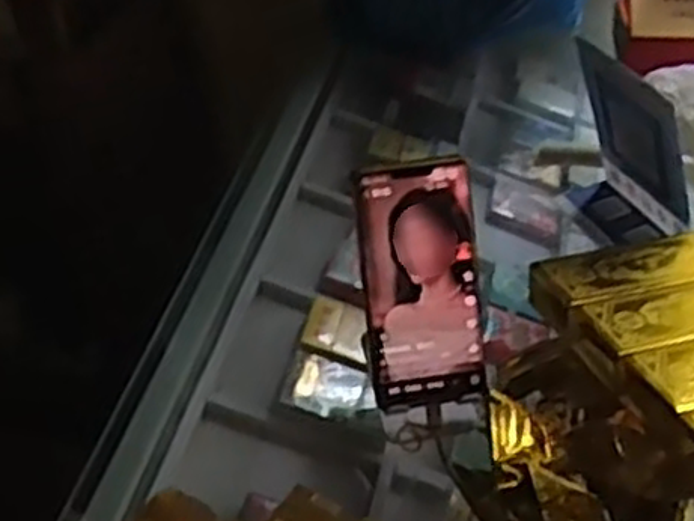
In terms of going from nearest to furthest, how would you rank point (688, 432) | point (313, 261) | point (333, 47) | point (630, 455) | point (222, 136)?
point (688, 432) → point (630, 455) → point (313, 261) → point (333, 47) → point (222, 136)

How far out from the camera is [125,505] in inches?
26.33

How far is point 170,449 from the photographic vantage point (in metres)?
0.713

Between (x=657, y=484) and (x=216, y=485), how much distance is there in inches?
11.58

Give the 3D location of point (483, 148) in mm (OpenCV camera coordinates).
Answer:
(143, -117, 1045)

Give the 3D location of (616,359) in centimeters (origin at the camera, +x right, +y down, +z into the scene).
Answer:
(17.1, 6.3, 63.5)

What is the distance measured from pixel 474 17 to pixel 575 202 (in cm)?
23.7

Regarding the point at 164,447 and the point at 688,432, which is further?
the point at 164,447

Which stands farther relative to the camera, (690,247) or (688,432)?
(690,247)

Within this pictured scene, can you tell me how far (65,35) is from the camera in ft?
3.312

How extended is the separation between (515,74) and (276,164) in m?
0.357

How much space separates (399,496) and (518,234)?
32.6 cm

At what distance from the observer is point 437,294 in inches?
25.18

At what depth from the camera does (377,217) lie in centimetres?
62.6

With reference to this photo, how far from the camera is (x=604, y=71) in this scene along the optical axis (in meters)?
0.755

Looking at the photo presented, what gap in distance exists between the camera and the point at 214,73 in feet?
4.116

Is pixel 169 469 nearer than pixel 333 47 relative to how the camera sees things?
Yes

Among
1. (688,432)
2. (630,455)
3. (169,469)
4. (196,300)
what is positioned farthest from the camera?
(196,300)

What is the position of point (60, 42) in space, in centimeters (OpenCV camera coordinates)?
(-28.6, -21.8, 100.9)

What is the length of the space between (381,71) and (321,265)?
26.8 centimetres

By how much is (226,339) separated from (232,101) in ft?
1.849

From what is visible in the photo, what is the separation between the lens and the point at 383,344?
64.2 centimetres

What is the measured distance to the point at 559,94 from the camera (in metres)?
1.122
